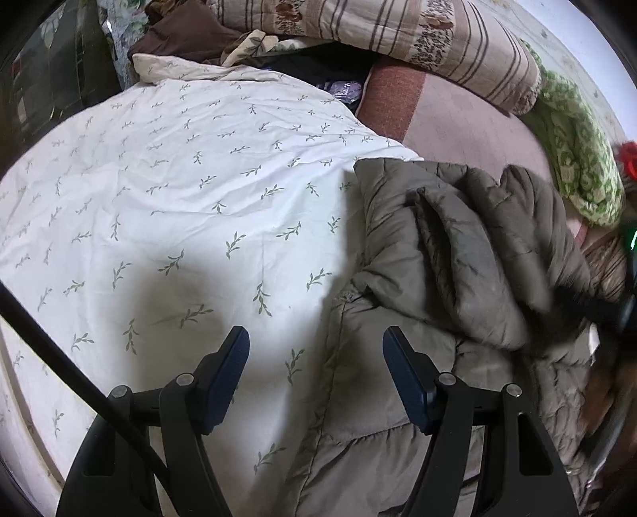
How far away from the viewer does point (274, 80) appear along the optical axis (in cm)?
38.7

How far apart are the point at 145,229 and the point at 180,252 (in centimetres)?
4.8

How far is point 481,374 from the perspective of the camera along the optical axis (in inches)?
6.13

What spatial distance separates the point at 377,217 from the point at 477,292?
0.11 meters

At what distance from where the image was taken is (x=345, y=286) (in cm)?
19.3

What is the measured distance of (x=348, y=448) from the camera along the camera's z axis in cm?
10.9

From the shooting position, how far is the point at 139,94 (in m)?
0.29

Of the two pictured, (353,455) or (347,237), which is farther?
(347,237)

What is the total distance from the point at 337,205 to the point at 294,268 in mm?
103

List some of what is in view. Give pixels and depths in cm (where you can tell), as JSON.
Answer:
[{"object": "striped quilt", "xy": [398, 35]}, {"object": "leaf-print sheet", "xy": [179, 191], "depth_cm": 21.4}, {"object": "green patterned cloth", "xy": [577, 158]}]

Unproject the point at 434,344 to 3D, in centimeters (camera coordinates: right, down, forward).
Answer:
(8.7, 5.8, 16.1)

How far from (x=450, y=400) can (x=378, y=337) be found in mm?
93

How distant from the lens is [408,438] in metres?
0.12

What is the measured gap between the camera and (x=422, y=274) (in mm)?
170

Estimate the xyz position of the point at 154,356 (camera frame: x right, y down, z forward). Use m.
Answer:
(-0.109, 0.061, 0.130)

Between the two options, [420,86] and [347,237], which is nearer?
[347,237]

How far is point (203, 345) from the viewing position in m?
0.15

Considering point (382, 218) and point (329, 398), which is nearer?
point (329, 398)
